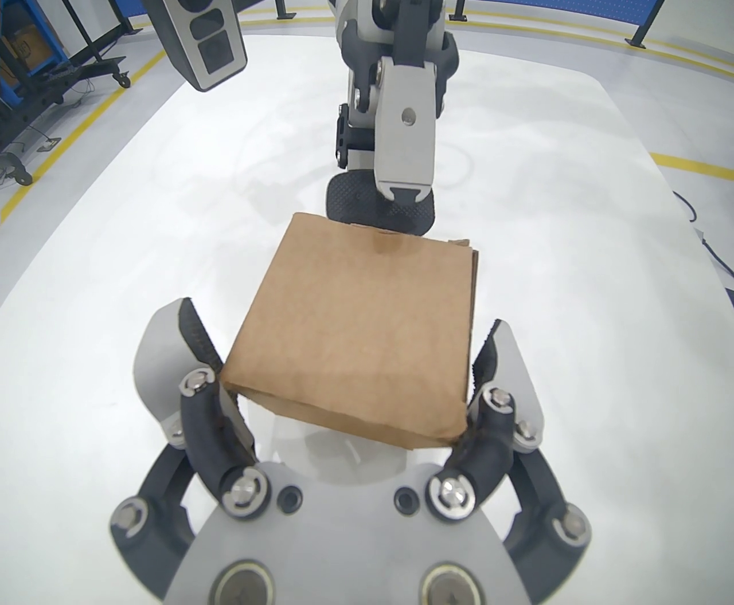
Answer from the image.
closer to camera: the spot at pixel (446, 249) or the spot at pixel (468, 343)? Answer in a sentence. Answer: The nearer to the camera, of the spot at pixel (446, 249) and the spot at pixel (468, 343), is the spot at pixel (468, 343).
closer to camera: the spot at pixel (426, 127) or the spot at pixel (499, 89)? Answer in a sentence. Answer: The nearer to the camera, of the spot at pixel (426, 127) and the spot at pixel (499, 89), is the spot at pixel (426, 127).
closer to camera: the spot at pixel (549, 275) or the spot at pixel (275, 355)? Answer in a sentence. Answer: The nearer to the camera, of the spot at pixel (549, 275) and the spot at pixel (275, 355), is the spot at pixel (275, 355).
